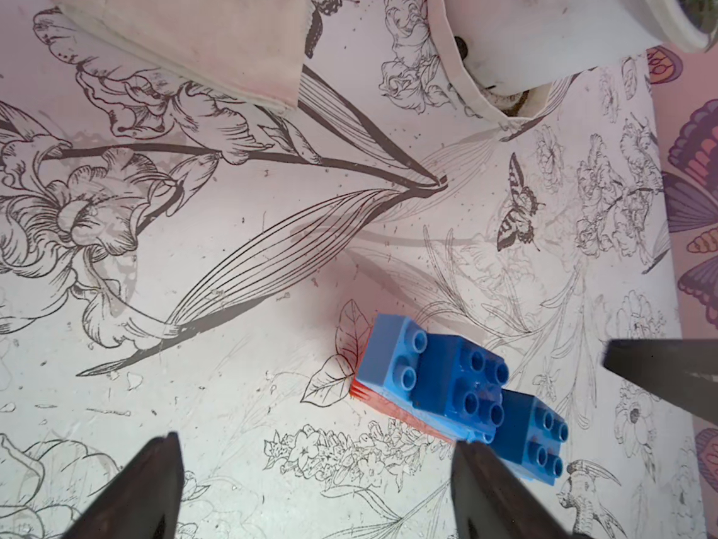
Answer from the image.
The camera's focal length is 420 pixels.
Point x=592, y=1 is 10.9 centimeters above the work surface.
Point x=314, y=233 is 0.0 centimeters above the work surface.
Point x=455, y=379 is 9.3 centimeters above the work surface.
